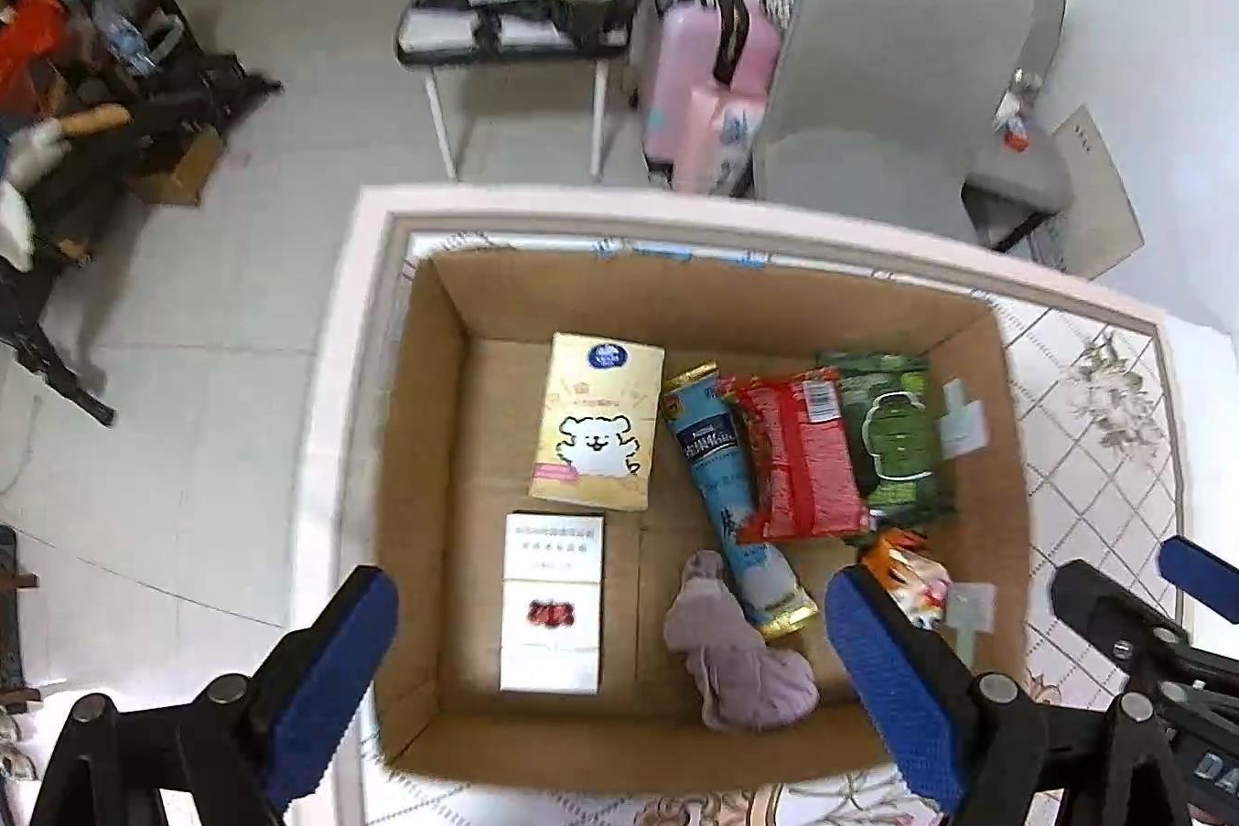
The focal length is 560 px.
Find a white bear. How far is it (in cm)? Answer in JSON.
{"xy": [598, 428], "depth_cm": 30.7}
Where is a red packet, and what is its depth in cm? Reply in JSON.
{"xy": [797, 456], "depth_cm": 31.1}
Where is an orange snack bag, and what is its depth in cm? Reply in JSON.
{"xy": [907, 575], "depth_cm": 28.6}
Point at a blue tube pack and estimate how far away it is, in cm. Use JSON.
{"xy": [733, 493], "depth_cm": 33.0}
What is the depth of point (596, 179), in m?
1.256
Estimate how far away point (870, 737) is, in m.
0.241
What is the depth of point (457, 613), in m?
0.320
